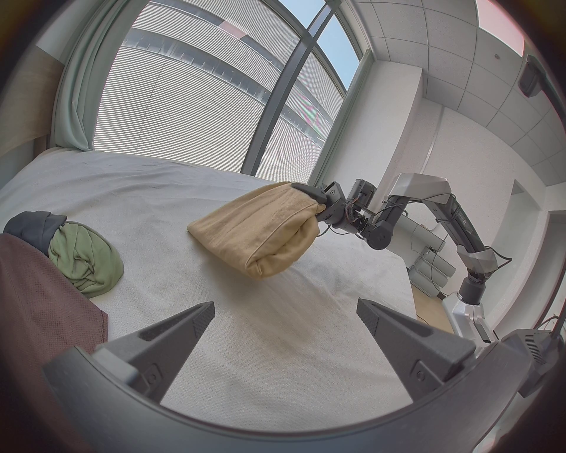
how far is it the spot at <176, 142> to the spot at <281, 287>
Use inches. 48.1 inches
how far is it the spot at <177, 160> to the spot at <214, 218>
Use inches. 37.2 inches
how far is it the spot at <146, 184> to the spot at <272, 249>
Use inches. 20.3 inches
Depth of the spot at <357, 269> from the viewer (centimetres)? 48.8 centimetres
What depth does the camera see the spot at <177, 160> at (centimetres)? 87.1 centimetres
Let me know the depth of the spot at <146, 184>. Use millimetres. 394 millimetres
